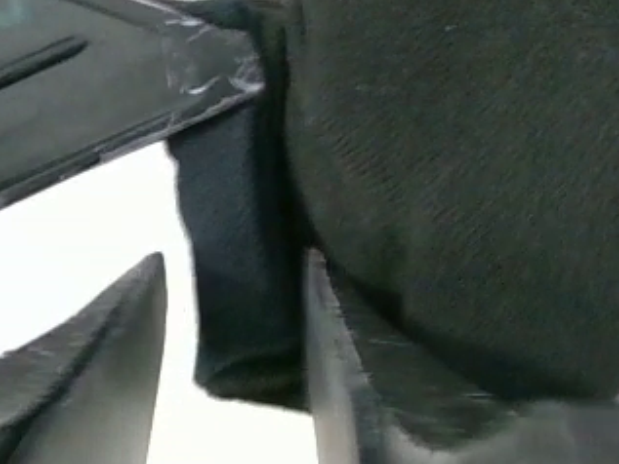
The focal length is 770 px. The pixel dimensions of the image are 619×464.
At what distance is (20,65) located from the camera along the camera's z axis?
147 mm

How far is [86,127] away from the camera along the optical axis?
15.4 centimetres

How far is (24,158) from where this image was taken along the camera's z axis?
155 mm

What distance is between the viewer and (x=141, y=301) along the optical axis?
125 mm

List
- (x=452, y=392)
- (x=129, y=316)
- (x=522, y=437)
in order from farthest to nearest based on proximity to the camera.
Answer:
(x=129, y=316) → (x=452, y=392) → (x=522, y=437)

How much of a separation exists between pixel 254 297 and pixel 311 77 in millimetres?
46

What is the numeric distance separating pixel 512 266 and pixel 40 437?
0.212ft

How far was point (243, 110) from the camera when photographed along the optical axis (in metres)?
0.155

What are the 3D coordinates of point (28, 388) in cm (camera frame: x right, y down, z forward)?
(-3.0, 1.7, 8.2)

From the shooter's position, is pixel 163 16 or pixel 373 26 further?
pixel 163 16

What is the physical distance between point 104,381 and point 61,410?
0.062 feet

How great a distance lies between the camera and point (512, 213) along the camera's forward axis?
106mm

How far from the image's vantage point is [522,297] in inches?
4.19

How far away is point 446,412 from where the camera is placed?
7.8 cm

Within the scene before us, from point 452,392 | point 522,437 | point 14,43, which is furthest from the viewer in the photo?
point 14,43

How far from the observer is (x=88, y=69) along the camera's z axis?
0.493 ft

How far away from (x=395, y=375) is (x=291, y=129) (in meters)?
0.069

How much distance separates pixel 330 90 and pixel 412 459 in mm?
82

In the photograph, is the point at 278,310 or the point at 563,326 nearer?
the point at 563,326

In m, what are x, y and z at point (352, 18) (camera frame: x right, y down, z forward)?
(0.007, -0.034, 0.122)

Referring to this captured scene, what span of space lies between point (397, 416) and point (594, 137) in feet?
0.150

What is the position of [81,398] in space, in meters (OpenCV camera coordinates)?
(-0.026, 0.019, 0.088)

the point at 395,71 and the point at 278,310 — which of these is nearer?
the point at 395,71
